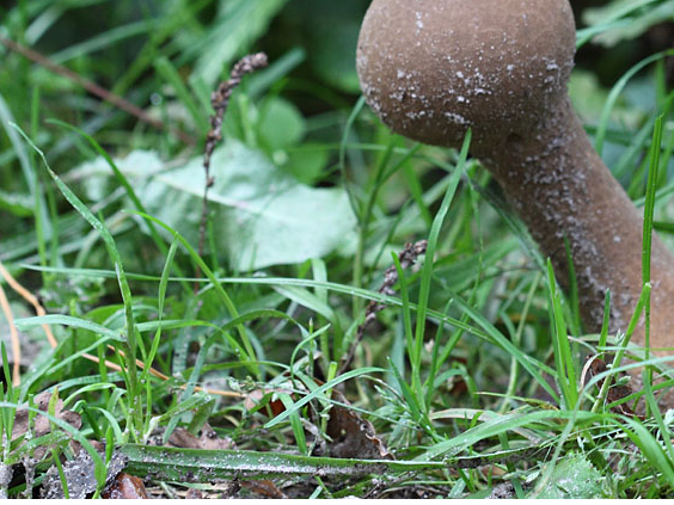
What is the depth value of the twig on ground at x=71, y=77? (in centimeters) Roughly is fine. Somewhere near 52 cm.
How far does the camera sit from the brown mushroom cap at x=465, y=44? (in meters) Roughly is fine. 0.32 m from the camera.
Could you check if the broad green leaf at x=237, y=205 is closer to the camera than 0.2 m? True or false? False
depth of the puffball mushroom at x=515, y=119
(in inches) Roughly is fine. Its depth is about 13 in.
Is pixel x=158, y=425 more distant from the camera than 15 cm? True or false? True
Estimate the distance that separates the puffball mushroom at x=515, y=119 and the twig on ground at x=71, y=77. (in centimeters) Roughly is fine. That's roughly 25 cm.
